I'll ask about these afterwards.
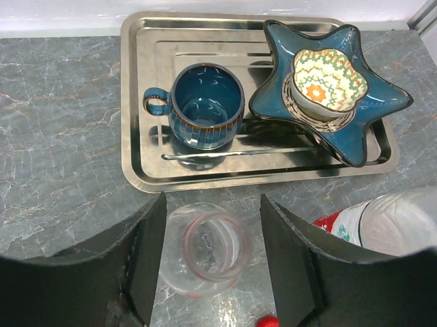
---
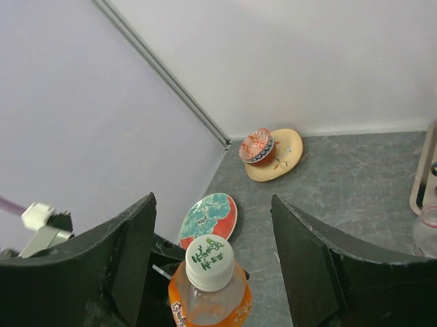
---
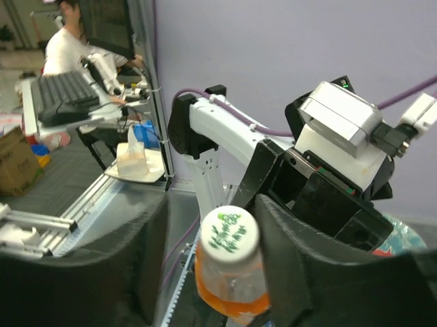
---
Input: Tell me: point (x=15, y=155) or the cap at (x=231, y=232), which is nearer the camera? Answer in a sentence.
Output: In this photo, of point (x=15, y=155) and the cap at (x=231, y=232), the one closer to the camera is the cap at (x=231, y=232).
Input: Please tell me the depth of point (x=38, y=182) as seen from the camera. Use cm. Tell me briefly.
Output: Point (x=38, y=182) sits 236.7 cm from the camera.
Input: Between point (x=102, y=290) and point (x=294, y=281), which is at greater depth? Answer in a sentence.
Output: As for point (x=102, y=290) and point (x=294, y=281), the farther away is point (x=294, y=281).
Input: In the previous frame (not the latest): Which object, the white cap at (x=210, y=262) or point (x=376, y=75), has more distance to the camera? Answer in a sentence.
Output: Depth comparison of the white cap at (x=210, y=262) and point (x=376, y=75): the farther is point (x=376, y=75).
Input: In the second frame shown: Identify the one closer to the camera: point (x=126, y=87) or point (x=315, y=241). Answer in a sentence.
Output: Looking at point (x=126, y=87) and point (x=315, y=241), the camera sits closer to point (x=315, y=241).
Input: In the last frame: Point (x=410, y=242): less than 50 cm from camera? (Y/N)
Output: N.
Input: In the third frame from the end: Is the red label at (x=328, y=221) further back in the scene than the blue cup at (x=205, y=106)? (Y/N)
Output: N.
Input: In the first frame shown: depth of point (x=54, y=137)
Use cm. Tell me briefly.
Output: Point (x=54, y=137) is at a depth of 29.7 cm.
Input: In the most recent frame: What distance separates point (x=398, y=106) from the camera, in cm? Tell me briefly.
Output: The camera depth at point (x=398, y=106) is 66.8 cm.
